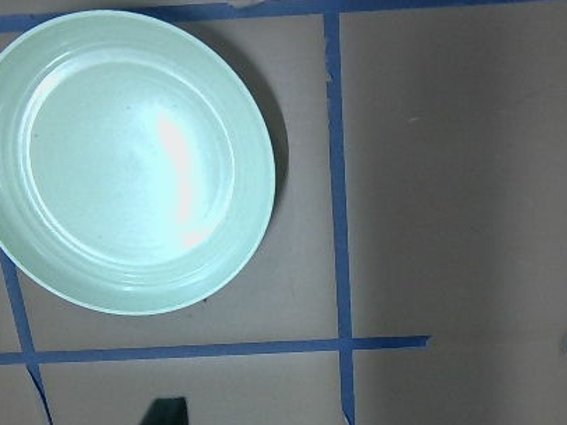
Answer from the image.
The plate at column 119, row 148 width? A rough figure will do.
19 cm wide.
